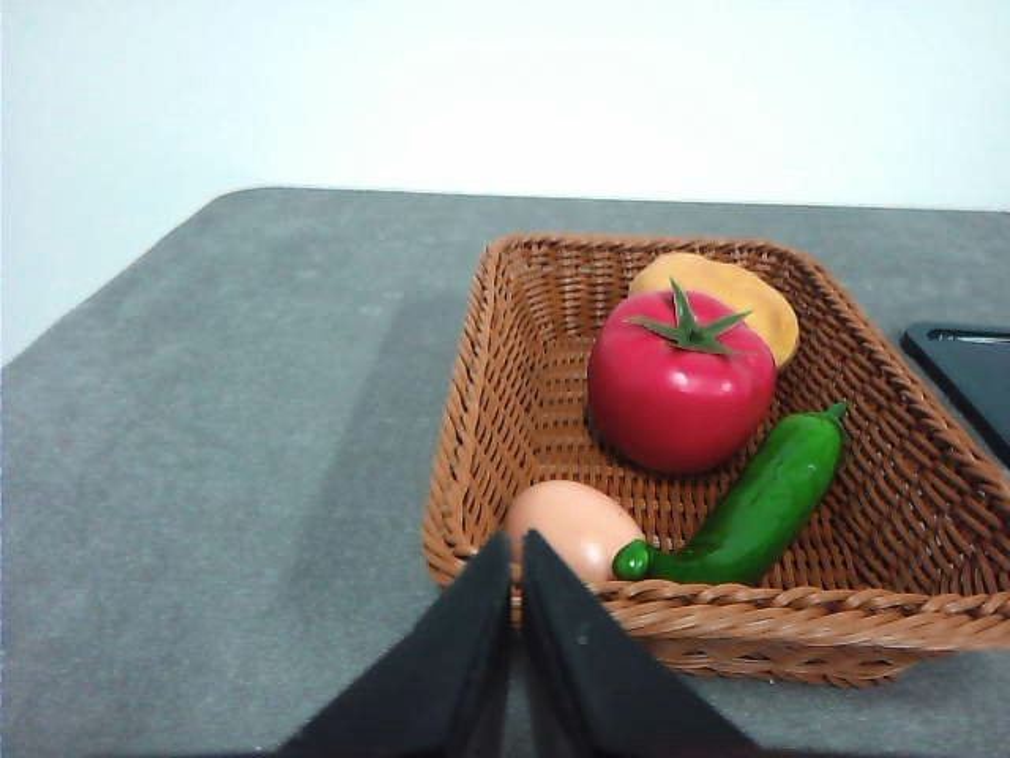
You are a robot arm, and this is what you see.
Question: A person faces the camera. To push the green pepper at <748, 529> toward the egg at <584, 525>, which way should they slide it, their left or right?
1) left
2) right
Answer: 2

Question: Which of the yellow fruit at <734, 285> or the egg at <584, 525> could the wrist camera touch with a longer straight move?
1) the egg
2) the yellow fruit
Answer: 2

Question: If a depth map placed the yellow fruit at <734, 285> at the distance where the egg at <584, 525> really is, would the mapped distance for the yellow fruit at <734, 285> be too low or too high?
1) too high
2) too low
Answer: 2

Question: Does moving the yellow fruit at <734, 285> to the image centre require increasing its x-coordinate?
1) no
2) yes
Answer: 1

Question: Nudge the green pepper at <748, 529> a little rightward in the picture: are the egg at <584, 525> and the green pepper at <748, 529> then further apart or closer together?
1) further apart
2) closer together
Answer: 1

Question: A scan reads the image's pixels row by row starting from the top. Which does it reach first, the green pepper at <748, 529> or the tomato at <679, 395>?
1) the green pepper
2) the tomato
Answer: 2

